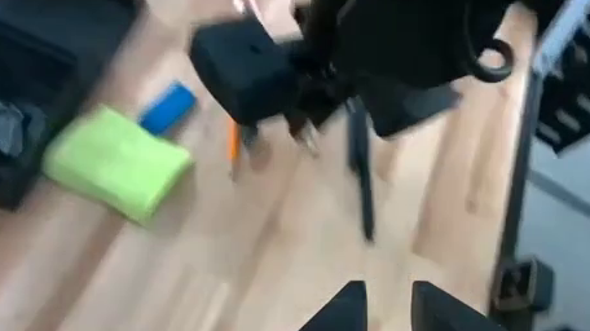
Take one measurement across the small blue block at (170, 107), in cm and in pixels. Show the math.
Actual span ~ 4.9 cm
Edge pixels: (149, 130), (189, 89)
Apparent span = sqrt((189 - 149)**2 + (130 - 89)**2) = 57 px
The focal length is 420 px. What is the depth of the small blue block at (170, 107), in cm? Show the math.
Depth = focal length * actual span / apparent span = 420 * 4.9 / 57 = 36.1 cm
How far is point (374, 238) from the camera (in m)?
0.379
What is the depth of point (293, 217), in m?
0.355
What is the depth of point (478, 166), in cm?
45.6
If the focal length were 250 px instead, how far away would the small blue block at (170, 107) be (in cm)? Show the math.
Depth = focal length * actual span / apparent span = 250 * 4.9 / 57 = 21.5 cm
